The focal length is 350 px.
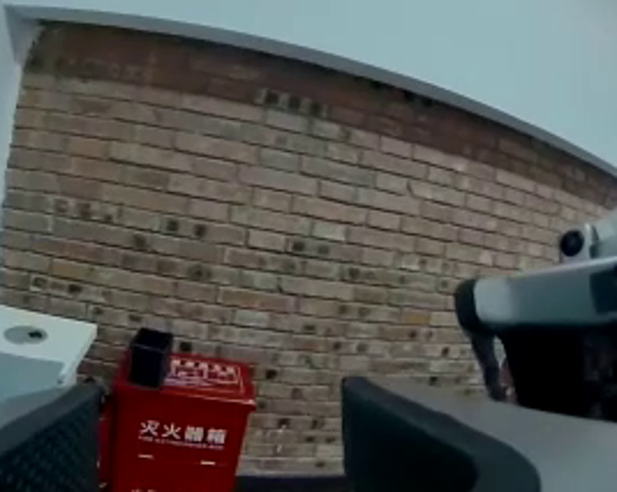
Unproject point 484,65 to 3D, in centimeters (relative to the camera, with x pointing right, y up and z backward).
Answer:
(61.5, 58.6, -107.5)

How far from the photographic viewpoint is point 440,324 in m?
1.31

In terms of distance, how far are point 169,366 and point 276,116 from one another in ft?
2.55

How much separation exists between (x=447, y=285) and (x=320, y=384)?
578mm

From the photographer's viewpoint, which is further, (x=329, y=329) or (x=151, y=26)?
(x=329, y=329)

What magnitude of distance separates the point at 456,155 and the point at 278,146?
662 mm

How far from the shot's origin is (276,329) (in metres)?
1.08

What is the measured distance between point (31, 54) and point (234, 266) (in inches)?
35.40

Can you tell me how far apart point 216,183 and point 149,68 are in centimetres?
39.7

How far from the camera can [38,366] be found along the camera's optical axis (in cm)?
36.0

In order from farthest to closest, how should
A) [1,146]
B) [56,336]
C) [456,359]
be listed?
1. [456,359]
2. [1,146]
3. [56,336]

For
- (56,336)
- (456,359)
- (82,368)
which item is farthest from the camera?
(456,359)

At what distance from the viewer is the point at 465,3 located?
101.9 centimetres

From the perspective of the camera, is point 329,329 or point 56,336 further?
point 329,329

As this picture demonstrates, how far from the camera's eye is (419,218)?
1209mm

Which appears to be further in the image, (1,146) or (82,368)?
(82,368)

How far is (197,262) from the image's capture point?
0.97 meters

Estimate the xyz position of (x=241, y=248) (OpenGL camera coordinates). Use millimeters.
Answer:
(-195, -8, -1011)

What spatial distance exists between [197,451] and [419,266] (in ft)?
3.00

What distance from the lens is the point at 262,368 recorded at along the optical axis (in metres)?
1.09

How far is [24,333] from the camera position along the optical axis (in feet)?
1.38

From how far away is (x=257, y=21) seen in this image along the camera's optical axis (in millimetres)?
810

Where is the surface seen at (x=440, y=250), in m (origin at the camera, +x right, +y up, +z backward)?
(0.471, -0.020, -1.259)
